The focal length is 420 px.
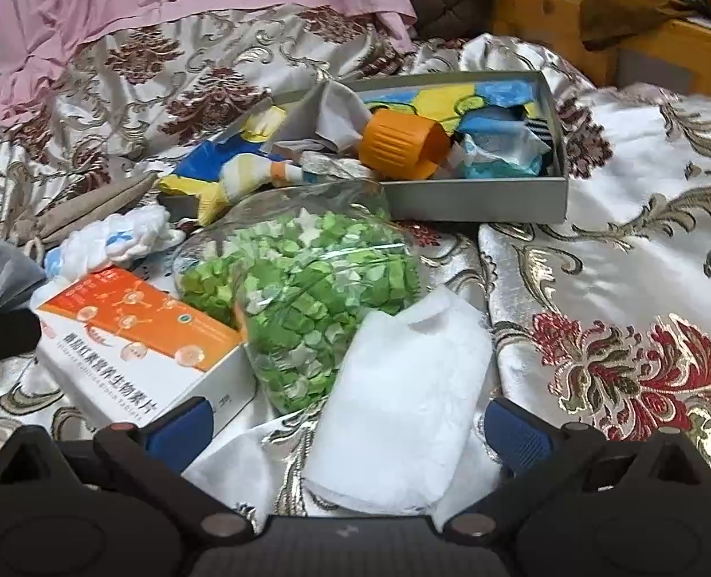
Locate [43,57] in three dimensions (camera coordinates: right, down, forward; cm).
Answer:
(-74.2, -56.1, 69.7)

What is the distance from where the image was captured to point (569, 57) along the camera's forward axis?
483 mm

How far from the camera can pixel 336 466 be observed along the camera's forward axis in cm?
15.6

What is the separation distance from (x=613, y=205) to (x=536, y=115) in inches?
5.88

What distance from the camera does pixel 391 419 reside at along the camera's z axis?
0.160 m

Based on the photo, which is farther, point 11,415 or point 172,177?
point 172,177

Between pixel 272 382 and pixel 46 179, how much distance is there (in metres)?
0.512

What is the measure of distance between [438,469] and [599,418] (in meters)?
0.080

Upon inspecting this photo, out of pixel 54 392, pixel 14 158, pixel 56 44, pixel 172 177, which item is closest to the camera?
pixel 54 392

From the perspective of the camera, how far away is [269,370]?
18.6 cm

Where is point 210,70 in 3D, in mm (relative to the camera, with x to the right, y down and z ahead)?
(-224, -341, 572)

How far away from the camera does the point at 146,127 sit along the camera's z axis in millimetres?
528

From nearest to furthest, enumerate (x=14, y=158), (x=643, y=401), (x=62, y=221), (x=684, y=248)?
(x=643, y=401)
(x=684, y=248)
(x=62, y=221)
(x=14, y=158)

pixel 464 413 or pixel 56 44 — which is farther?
pixel 56 44

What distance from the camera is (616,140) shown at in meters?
0.285

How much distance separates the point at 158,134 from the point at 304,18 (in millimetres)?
335

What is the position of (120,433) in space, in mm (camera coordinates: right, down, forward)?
(-53, 32, 81)

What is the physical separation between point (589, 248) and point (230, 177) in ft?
0.832

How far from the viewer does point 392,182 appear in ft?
0.885

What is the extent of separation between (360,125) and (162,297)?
176 millimetres

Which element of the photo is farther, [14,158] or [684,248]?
[14,158]

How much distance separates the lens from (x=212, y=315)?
0.216 m

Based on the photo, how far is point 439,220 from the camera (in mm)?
302
